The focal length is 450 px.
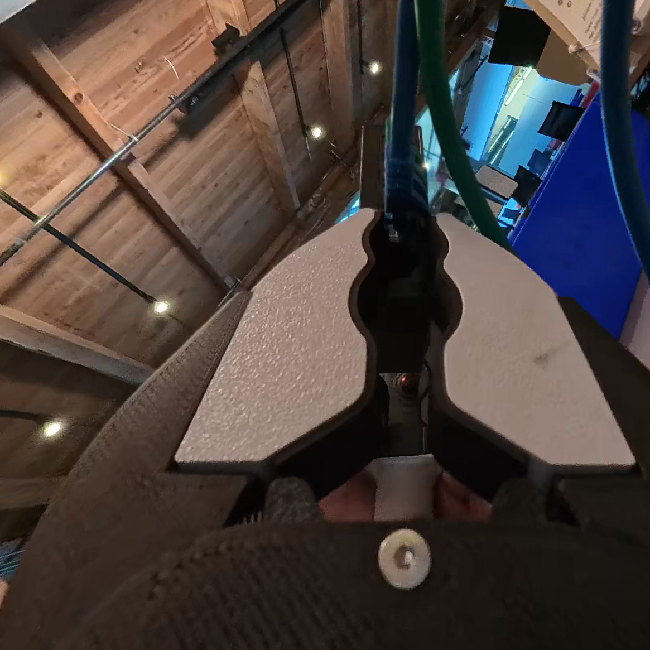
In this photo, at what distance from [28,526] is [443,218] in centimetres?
600.5

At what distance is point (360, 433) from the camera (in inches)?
2.99

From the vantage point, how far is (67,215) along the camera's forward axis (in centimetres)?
343.0

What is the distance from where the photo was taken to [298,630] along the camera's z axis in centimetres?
5.2

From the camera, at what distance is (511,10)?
5.059ft

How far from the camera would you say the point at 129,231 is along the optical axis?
3.989 m

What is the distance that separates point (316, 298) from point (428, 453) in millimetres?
156

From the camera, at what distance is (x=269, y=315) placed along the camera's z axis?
9.4 cm

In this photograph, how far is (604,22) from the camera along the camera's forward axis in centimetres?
6.7

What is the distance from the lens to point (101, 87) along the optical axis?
295.7 centimetres

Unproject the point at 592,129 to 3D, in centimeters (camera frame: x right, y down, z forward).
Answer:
(26.1, -18.9, 37.0)

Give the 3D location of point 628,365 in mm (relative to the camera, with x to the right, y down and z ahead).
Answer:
(53, 7, 73)

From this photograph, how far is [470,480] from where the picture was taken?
3.00 inches

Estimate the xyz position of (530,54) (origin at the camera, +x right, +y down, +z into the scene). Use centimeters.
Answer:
(92.3, -121.2, 170.3)
